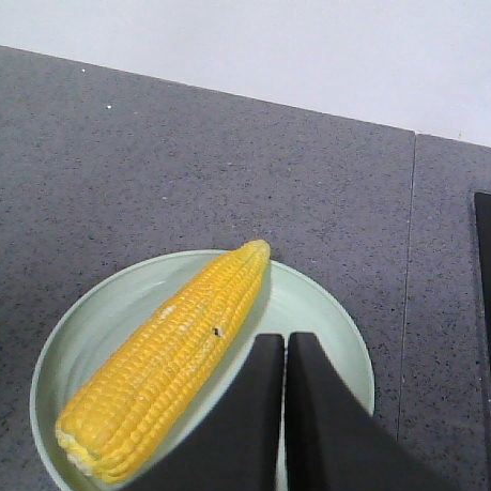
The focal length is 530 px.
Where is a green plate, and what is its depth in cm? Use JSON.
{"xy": [293, 304], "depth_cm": 37.6}
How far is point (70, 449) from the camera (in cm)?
26.1
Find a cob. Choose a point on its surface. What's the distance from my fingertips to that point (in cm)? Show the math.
Where the fingertips would meet: pixel (288, 372), depth ≈ 12.0 cm
Cob: pixel (114, 422), depth ≈ 26.1 cm
Ahead = object depth - fingertip depth = 26.1 - 12.0 = 14.1 cm
Right of the fingertips ≈ -8.5 cm
Down from the fingertips ≈ 5.9 cm
Distance = sqrt(ahead^2 + right^2 + down^2) = sqrt(14.1^2 + (-8.5)^2 + 5.9^2) = 17.5 cm
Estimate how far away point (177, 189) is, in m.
0.477
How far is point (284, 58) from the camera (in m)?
0.584
